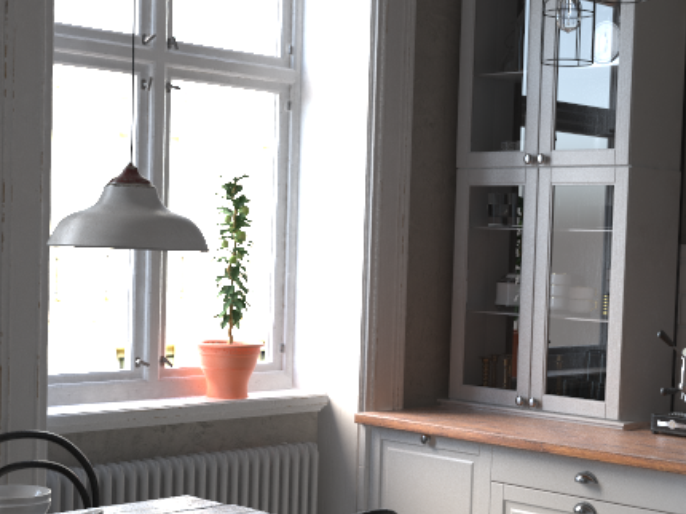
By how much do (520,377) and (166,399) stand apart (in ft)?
4.33

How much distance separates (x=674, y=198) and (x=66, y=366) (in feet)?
16.3

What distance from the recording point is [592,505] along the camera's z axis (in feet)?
14.7

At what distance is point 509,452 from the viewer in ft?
15.5

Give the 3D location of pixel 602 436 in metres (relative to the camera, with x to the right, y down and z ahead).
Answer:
(0.88, 0.61, 4.74)

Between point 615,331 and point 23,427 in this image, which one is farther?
point 615,331

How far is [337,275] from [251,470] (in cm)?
81

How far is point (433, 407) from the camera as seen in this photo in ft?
17.8

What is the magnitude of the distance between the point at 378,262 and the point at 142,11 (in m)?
1.23

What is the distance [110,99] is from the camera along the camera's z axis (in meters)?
9.23

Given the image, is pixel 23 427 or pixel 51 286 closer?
pixel 23 427

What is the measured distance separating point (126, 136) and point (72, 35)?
4.56 metres

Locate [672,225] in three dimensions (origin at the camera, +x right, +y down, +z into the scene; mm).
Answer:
(1208, -114, 5152)

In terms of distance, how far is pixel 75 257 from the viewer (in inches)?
357

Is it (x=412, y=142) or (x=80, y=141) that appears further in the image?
(x=80, y=141)

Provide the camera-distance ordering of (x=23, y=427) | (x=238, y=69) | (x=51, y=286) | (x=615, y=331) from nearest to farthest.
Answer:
(x=23, y=427) < (x=615, y=331) < (x=238, y=69) < (x=51, y=286)

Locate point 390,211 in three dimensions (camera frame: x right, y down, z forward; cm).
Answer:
(18, -17, 531)

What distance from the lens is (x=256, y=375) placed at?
5.39 m

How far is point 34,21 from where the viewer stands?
166 inches

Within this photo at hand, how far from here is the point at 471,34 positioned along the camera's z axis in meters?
5.47

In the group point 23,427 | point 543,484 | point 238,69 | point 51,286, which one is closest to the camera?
point 23,427

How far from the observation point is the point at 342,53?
5348 millimetres

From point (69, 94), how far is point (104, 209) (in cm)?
592
